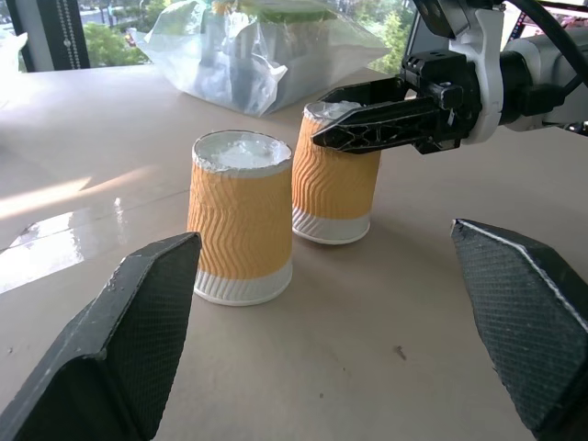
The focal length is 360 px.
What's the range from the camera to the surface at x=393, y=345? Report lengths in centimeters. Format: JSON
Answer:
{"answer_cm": 20.4}
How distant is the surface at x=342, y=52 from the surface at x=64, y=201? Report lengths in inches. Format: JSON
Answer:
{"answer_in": 19.1}
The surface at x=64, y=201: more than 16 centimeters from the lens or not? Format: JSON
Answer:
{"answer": true}
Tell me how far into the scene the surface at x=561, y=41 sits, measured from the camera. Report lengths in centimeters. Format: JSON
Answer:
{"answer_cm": 20.1}
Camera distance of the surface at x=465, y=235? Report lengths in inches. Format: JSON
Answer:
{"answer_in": 3.8}
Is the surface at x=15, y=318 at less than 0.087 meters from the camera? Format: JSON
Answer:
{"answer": false}
